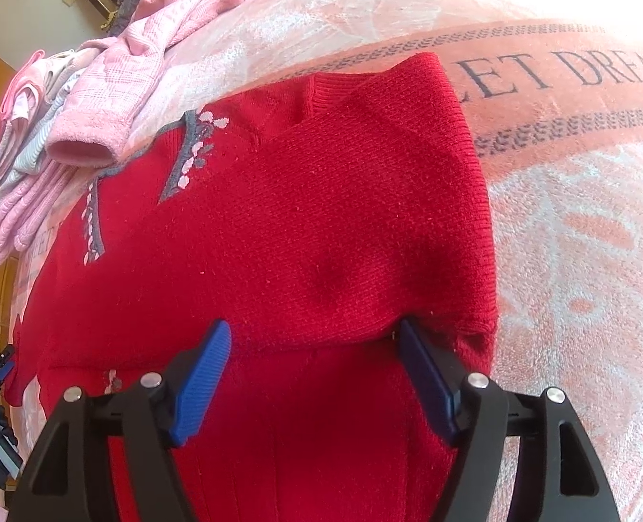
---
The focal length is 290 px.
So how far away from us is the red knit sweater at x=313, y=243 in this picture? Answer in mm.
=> 128
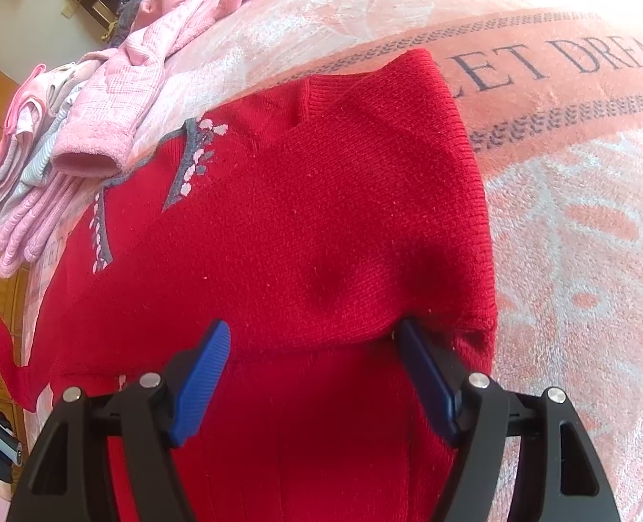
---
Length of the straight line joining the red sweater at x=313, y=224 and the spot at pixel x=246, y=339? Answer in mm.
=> 62
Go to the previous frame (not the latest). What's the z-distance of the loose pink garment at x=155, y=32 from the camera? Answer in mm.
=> 293
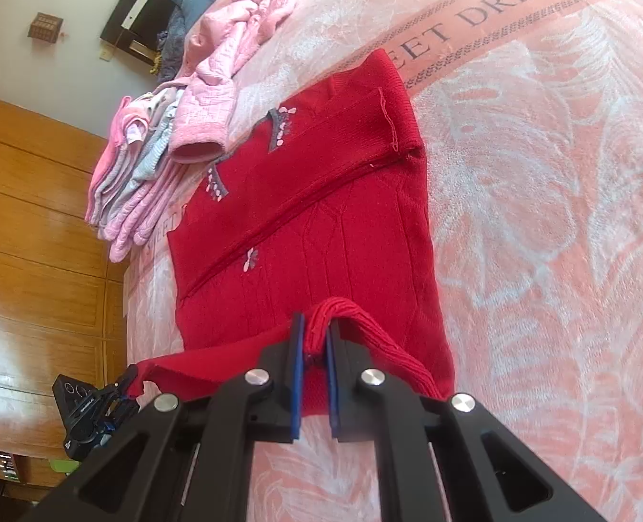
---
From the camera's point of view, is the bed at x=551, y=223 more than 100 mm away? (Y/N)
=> Y.
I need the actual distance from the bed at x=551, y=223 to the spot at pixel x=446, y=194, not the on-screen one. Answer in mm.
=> 91
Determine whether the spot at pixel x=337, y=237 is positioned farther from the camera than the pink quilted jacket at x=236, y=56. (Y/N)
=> N.
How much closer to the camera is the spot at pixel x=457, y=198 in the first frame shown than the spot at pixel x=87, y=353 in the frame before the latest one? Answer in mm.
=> 81
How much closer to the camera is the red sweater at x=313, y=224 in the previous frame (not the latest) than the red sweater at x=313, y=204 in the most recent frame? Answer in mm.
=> 175
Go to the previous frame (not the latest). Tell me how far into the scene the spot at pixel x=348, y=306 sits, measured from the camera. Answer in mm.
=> 117
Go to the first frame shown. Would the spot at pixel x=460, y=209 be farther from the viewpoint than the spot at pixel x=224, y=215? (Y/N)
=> N.
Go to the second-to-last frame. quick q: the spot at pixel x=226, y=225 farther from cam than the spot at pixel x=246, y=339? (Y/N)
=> Y.
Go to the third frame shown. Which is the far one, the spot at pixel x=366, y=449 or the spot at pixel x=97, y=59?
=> spot at pixel x=97, y=59
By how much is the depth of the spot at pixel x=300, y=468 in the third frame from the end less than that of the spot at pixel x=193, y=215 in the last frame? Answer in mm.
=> 393
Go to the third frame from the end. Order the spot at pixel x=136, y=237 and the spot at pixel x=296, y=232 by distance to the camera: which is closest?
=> spot at pixel x=296, y=232
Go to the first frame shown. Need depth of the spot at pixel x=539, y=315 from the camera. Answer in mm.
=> 96
